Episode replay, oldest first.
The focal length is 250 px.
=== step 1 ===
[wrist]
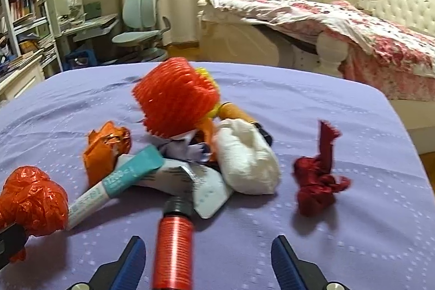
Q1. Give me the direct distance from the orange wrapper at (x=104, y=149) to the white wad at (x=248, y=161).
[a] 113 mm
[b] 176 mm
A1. a

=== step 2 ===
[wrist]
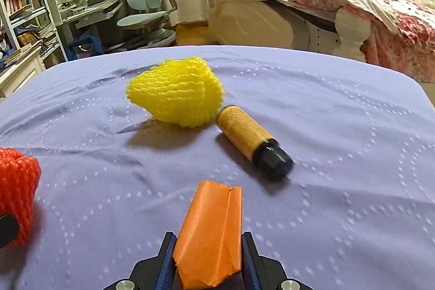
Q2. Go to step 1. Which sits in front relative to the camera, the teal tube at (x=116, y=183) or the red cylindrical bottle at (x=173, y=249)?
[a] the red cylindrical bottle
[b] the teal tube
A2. a

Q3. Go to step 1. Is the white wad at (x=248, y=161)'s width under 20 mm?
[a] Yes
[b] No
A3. b

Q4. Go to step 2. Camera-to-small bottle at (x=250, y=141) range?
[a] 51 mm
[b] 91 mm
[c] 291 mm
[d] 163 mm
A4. d

